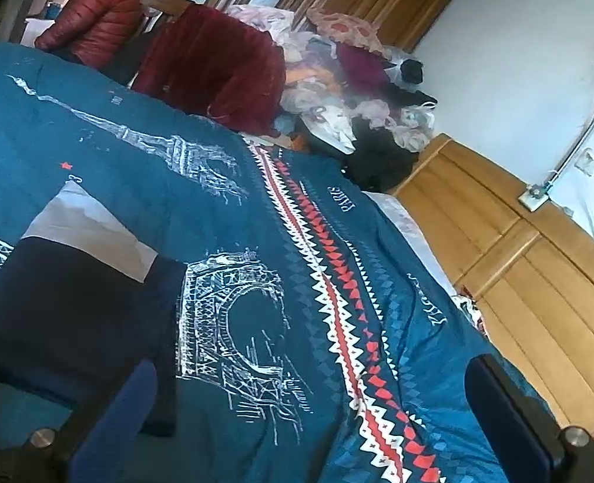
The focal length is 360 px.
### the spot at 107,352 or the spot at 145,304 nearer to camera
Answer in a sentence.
That would be the spot at 107,352.

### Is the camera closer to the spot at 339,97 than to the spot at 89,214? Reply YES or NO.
NO.

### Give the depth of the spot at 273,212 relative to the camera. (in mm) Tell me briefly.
Estimated at 962 mm.

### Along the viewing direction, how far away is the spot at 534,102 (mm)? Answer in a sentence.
The depth is 1161 mm.

